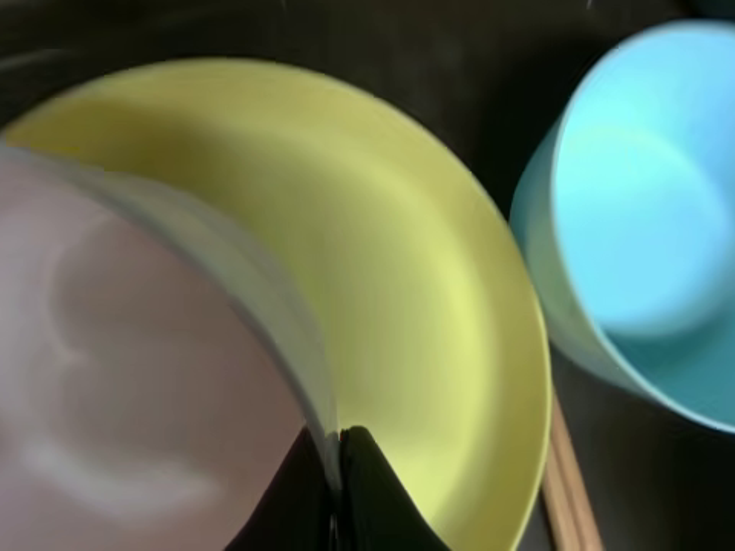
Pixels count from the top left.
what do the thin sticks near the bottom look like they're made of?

probably wood

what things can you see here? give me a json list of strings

["yellow plate", "blue cup", "pale pinkish bowl or cup", "thin brown sticks", "black gripper tips", "dark surface"]

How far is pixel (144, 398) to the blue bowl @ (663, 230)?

Straight line: 19.3 cm.

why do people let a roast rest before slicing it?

resting helps the meat hold on to its juices so it stays moist when you cut it.

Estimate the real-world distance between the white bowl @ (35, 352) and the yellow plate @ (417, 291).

roughly 11.4 cm

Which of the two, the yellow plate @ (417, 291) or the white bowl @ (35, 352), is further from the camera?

My answer is the yellow plate.

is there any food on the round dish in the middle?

no, none visible

